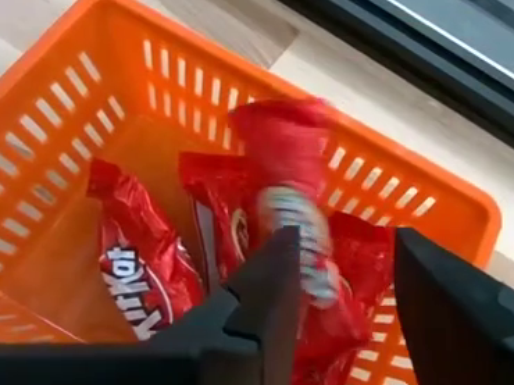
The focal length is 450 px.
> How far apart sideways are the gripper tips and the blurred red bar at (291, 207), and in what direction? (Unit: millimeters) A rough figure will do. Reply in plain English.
18 mm to the left or so.
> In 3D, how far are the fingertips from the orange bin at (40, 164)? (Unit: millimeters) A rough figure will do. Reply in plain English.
115 mm.
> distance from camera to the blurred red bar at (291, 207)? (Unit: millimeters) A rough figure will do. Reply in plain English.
I'd say 144 mm.
